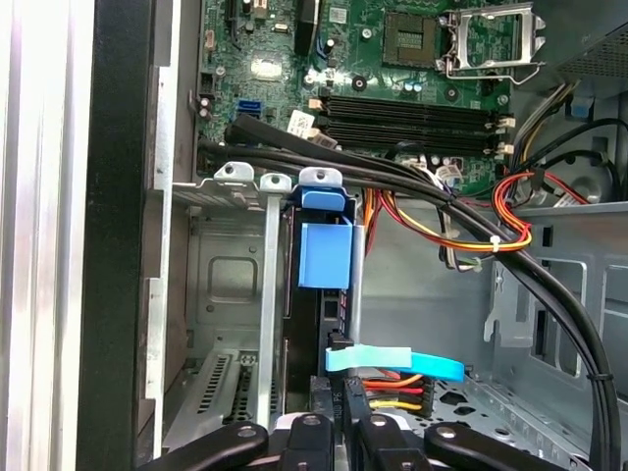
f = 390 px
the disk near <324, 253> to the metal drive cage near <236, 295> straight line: 17 centimetres
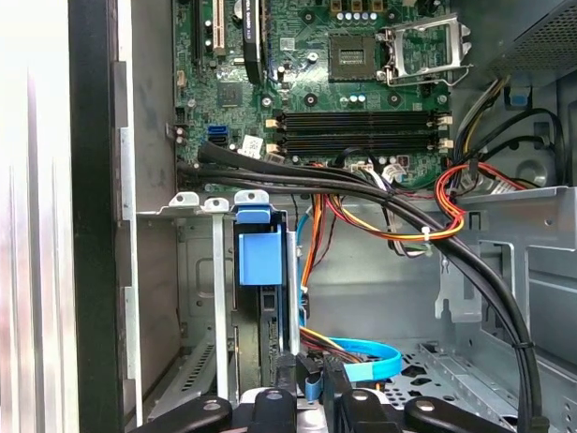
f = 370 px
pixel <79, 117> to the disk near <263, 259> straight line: 11 centimetres
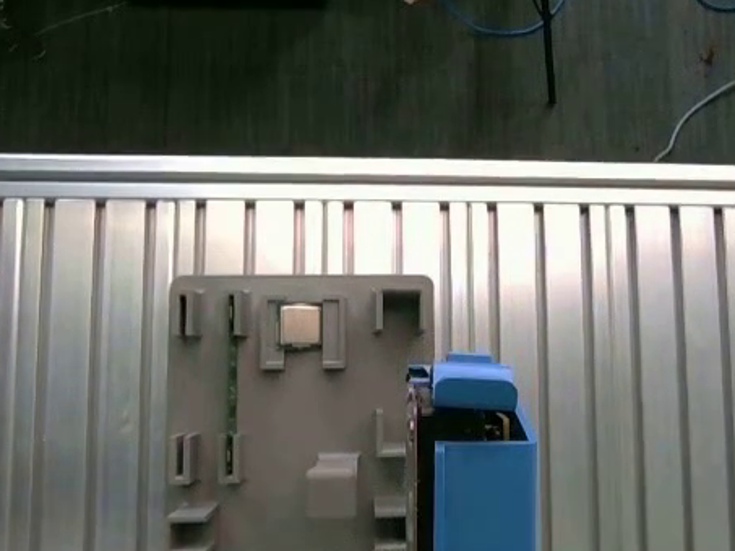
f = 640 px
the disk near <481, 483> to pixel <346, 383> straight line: 39 centimetres
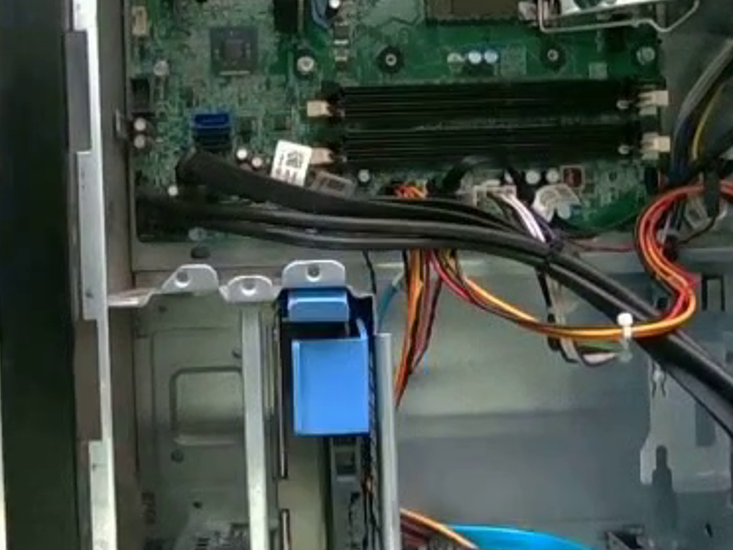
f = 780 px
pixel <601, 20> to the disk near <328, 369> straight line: 24 centimetres
